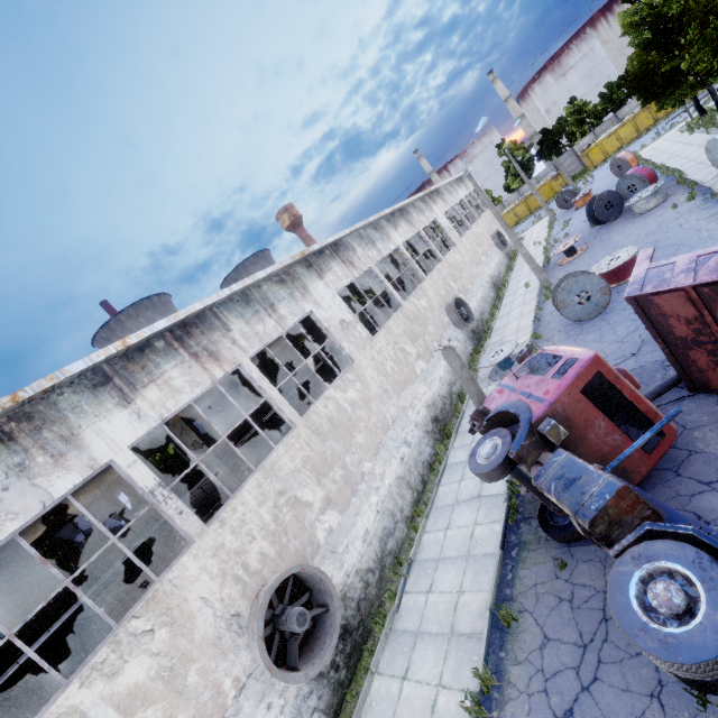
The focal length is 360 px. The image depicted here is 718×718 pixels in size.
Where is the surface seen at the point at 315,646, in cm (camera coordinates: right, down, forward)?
(-105, 698, 870)

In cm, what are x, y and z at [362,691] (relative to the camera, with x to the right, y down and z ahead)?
(9, 784, 846)

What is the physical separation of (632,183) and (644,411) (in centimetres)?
2368

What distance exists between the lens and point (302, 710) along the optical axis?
8.09 metres

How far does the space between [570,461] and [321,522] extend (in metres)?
7.11

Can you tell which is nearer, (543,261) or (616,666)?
(616,666)

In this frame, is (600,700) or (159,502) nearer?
(600,700)

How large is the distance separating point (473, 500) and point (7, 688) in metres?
23.4

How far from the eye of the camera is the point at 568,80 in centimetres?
7081

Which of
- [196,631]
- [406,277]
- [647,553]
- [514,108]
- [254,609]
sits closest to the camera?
[647,553]

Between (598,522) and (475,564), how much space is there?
5451 millimetres

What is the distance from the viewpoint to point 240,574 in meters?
8.46

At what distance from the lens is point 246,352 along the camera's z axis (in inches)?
441

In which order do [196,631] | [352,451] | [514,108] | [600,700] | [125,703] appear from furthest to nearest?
[514,108] → [352,451] → [196,631] → [125,703] → [600,700]

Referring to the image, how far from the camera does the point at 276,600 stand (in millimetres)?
8977

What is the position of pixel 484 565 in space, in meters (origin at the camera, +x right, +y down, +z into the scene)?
(3.20, 5.29, 9.17)

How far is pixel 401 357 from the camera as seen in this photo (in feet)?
54.3

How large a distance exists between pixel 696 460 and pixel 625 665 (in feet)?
14.6

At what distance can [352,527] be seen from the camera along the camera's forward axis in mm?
10992

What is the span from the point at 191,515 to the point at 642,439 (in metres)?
9.62

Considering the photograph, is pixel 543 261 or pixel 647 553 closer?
pixel 647 553

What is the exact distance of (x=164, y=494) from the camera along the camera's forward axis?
8.16 meters

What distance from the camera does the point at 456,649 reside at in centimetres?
793
